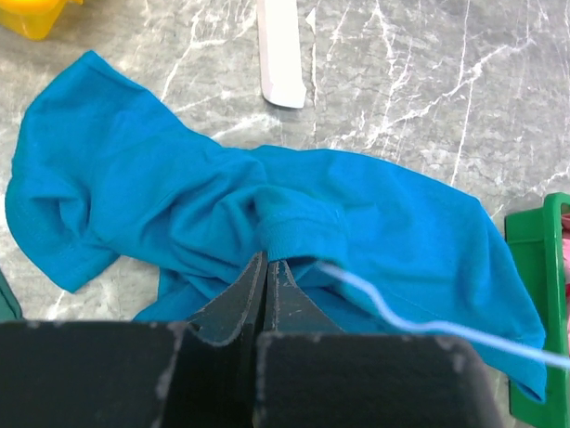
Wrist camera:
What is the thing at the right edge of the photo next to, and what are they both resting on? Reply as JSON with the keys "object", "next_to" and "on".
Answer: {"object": "green container", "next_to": "blue cloth", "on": "grey marble-patterned surface"}
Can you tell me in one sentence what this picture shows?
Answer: A dark two-fingered gripper is reaching down to a crumpled blue cloth on a grey marble-patterned surface, with a few other objects around the edges.
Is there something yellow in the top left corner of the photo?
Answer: Yes, part of a yellow object is visible there.
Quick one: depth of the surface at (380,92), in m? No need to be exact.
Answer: The z-distance from the camera to the surface at (380,92) is 0.36 meters.
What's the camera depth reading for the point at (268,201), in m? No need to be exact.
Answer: In camera coordinates, the point at (268,201) has a depth of 0.20 meters.
